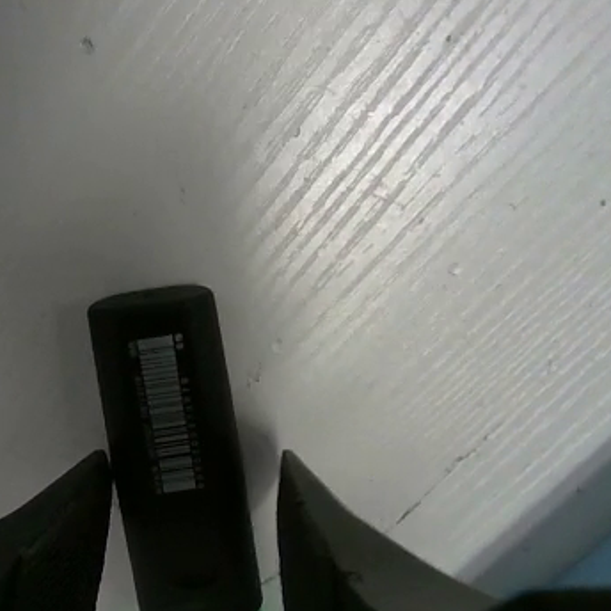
How far should you strafe to line up with the green-ended highlighter at pixel (157,340)? [inches]
left 0.2
how far till the fingertips are even with the green-ended highlighter at pixel (157,340)
[inches] Leave out the unit.
0.2
